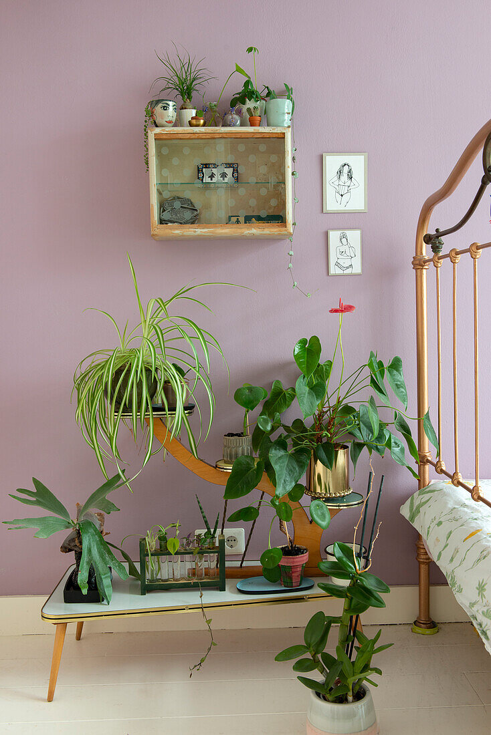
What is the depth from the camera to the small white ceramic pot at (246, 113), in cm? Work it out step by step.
Edges: (235, 110), (264, 110)
Real size parallel to the image plane ≈ 9.8 cm
Size in the image = 264 − 235 = 29 px
Focal length ≈ 610 px
Distance from the camera = focal length × real size ÷ size in the image = 610 × 9.8 ÷ 29 = 206.1 cm
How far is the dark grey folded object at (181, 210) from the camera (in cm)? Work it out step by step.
Edges: (159, 211), (198, 211)
Real size parallel to the image plane ≈ 13.0 cm
Size in the image = 198 − 159 = 39 px
Distance from the camera = focal length × real size ÷ size in the image = 610 × 13.0 ÷ 39 = 203.3 cm
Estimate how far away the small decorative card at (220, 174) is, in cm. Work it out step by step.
Edges: (197, 173), (238, 173)
Real size parallel to the image plane ≈ 13.8 cm
Size in the image = 238 − 197 = 41 px
Distance from the camera = focal length × real size ÷ size in the image = 610 × 13.8 ÷ 41 = 205.3 cm
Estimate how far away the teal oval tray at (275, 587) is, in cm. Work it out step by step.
Edges: (236, 585), (314, 585)
Real size parallel to the image plane ≈ 24.5 cm
Size in the image = 314 − 236 = 78 px
Distance from the camera = focal length × real size ÷ size in the image = 610 × 24.5 ÷ 78 = 191.6 cm
